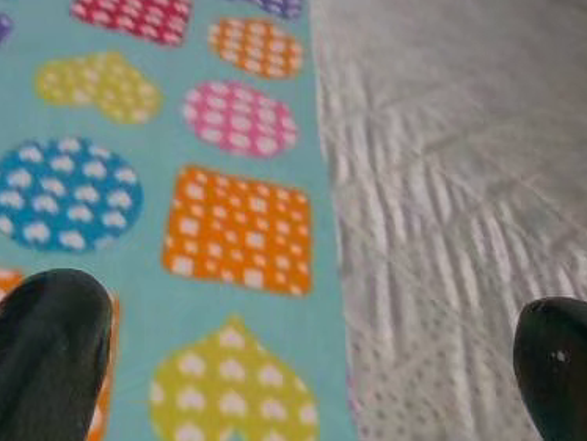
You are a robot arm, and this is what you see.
[request] How far would I have to move to get from the spot at pixel (x=132, y=113) to the spot at pixel (x=338, y=258) in a straight line (millimeters)? Roughly is fine. Say it as you would aloud.
[reply] Two hundred fifty-four millimetres
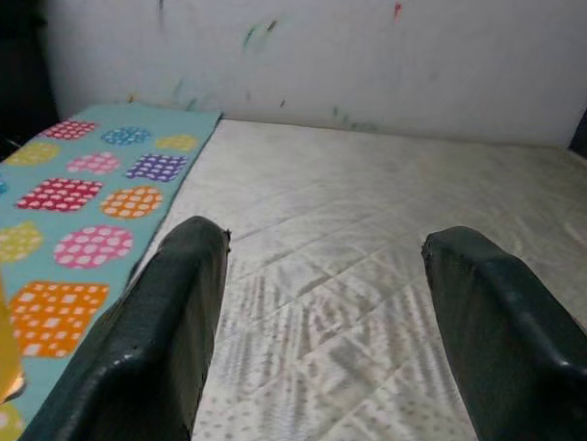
[request] How far would I have to move to get from the spot at pixel (x=168, y=29) to the spot at pixel (x=34, y=334) in a straight line (millimeters)? Roughly is fine. Say it as you would aloud.
[reply] One thousand twenty-five millimetres
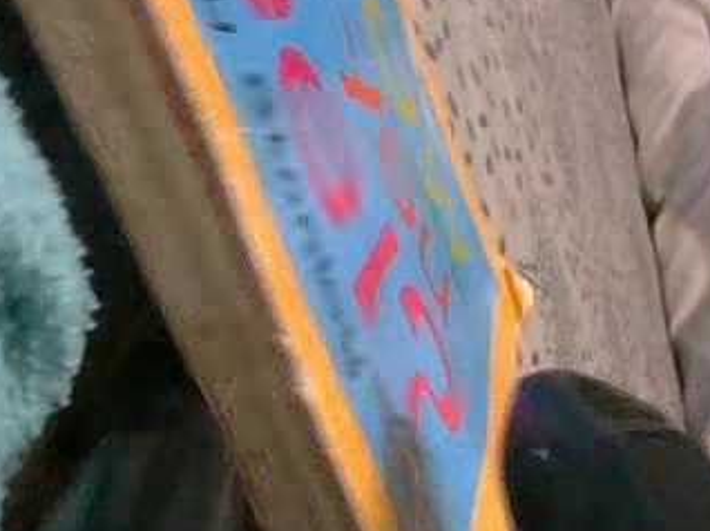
[request] How far would I have to move to get from the spot at pixel (x=358, y=262) to the spot at pixel (x=467, y=121) in a straight line (millimeters)? Roughly is fine. Say it as you would aloud.
[reply] One hundred eighty-one millimetres
